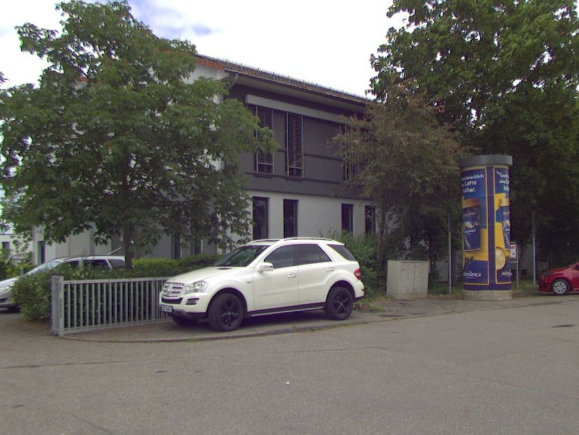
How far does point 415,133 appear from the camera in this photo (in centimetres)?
1630

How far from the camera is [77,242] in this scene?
25.4 m

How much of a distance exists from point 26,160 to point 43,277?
91.1 inches

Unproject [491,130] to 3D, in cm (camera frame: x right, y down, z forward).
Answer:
(774, -317, 2168)

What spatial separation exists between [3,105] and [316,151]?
13237 mm

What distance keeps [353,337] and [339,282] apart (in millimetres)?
3076

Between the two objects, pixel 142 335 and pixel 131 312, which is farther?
pixel 131 312

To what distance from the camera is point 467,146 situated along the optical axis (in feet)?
66.2

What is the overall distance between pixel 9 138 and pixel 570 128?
766 inches

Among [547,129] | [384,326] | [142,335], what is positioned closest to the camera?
[142,335]

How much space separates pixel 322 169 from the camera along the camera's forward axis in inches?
910

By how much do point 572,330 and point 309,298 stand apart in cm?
507

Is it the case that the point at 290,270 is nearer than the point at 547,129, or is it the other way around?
the point at 290,270

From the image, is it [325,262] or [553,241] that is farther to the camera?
[553,241]

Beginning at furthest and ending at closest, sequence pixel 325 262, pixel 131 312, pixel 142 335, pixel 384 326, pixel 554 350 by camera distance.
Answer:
pixel 131 312 → pixel 325 262 → pixel 384 326 → pixel 142 335 → pixel 554 350

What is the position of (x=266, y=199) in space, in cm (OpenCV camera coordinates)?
(-87, -64, 2142)

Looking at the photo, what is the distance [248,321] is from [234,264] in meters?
1.49

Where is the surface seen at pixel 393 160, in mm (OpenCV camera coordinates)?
(3138, -1634, 17064)

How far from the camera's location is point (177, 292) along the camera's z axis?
10.8 metres

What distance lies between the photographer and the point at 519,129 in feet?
69.8

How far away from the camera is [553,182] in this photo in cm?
2317

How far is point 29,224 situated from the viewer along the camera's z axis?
1138 cm

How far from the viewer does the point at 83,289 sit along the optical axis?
38.9ft
